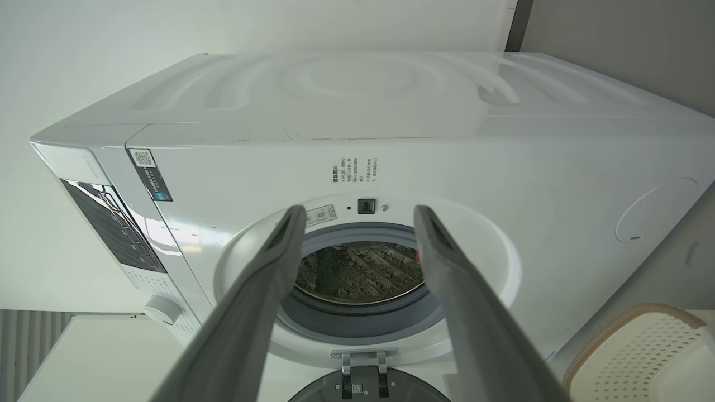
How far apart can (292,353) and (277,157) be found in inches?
18.66

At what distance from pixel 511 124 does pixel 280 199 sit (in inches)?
10.47

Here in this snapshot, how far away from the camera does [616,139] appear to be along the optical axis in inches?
10.98

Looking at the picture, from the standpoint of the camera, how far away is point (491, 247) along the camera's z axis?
396 millimetres

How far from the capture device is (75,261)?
1106mm

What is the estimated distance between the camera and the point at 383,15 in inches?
27.73

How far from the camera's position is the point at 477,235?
379 mm

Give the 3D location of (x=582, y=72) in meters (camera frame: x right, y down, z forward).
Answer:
(0.442, -0.243, 0.514)

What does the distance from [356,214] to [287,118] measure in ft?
0.459

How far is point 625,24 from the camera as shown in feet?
1.484

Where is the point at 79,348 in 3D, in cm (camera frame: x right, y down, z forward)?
(-131.9, 72.5, 123.4)

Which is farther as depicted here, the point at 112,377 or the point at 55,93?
the point at 112,377

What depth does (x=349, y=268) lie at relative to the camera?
0.819m

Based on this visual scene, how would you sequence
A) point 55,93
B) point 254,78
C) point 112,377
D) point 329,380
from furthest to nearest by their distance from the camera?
point 112,377 > point 55,93 > point 329,380 > point 254,78

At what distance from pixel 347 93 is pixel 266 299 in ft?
1.184

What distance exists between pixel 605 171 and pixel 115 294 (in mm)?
1774

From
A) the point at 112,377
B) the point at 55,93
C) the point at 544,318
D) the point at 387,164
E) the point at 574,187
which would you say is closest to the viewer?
the point at 387,164

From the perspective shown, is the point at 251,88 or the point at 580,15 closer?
the point at 251,88

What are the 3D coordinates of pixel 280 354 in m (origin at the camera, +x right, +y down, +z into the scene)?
(-0.152, 0.321, 0.553)

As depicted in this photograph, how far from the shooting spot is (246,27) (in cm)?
69.8

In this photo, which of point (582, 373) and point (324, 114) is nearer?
point (324, 114)

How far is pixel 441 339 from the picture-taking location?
0.560 metres

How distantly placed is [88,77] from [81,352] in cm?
129.1
